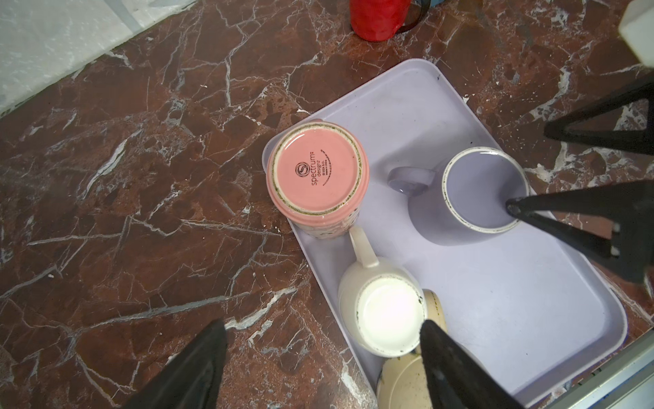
In a coordinate system for this image where y increases upward, would the red mug @ (378, 17) get a higher y value than the mug handle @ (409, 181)? Yes.
Would `dist(the lavender mug @ (460, 195)) > dist(the red mug @ (378, 17))` evaluate to true, with dist measured from the camera? No.
If the pink ghost mug @ (318, 172) and the lavender mug @ (460, 195) were packed in a box in reverse order from how the photo shows them, which side would the pink ghost mug @ (318, 172) be on, right or left? Right.
